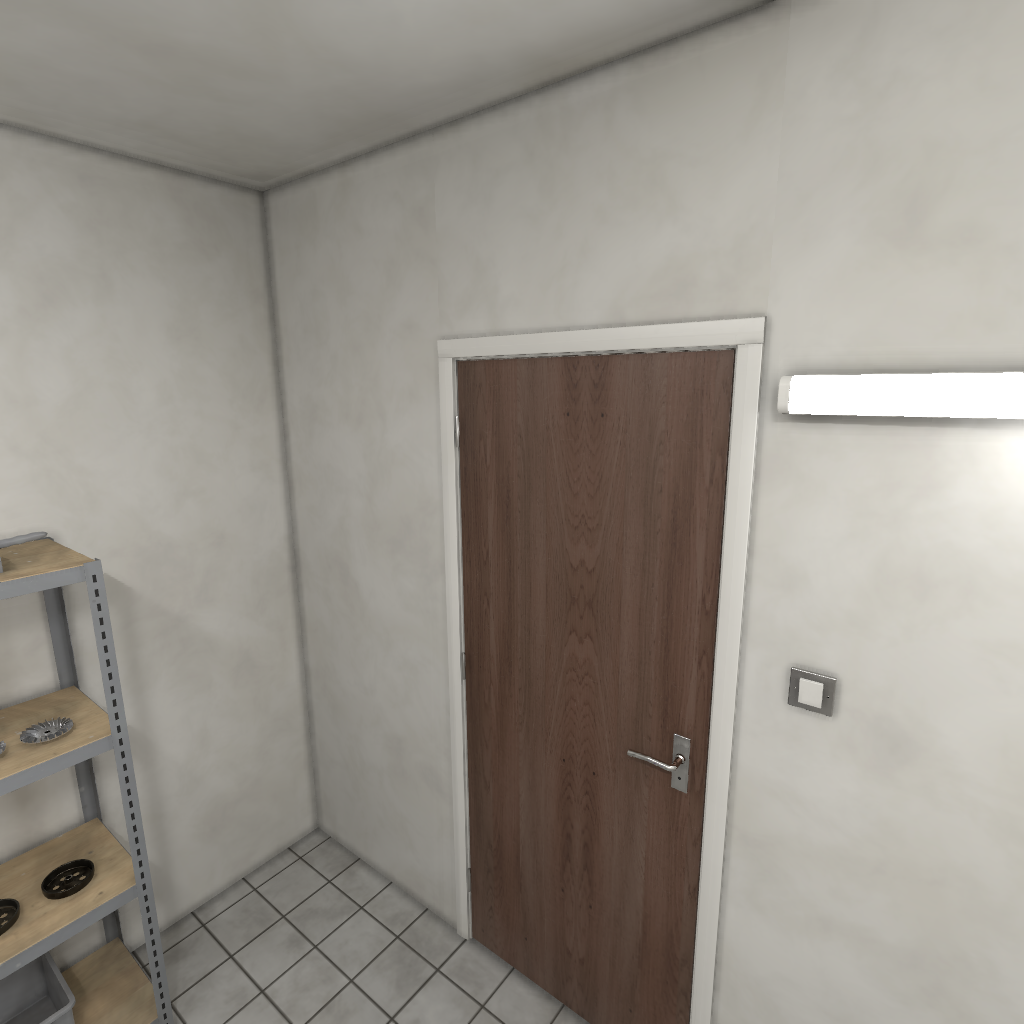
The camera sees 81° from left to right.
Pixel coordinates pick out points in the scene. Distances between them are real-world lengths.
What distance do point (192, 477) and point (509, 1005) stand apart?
2.008 meters

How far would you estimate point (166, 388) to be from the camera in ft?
6.380

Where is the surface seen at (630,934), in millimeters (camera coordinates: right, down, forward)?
(331, 1181, 1667)

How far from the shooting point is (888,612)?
1.135 meters

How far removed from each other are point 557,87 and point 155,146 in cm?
118.3

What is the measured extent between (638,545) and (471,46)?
1127mm

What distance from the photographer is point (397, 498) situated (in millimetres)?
1950

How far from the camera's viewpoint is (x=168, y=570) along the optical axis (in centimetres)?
201.9

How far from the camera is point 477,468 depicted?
1.722m

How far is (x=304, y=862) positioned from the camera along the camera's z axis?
2462 mm

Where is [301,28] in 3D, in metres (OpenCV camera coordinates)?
(-0.407, -0.935, 1.153)

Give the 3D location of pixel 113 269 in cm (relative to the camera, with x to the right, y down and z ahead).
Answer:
(-119.6, -72.8, 178.9)

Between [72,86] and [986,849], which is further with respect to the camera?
[72,86]

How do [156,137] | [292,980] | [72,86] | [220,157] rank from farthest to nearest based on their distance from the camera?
[292,980] → [220,157] → [156,137] → [72,86]

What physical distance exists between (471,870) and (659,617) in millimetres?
1255

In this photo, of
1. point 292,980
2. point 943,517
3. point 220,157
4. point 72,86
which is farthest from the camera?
point 292,980

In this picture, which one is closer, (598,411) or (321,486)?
(598,411)

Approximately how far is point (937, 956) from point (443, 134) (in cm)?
218.7

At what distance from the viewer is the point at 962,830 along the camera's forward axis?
3.678 ft

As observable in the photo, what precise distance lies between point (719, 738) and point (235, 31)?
1796 millimetres

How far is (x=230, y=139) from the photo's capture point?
1.668 m

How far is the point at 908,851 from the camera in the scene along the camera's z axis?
118.5cm
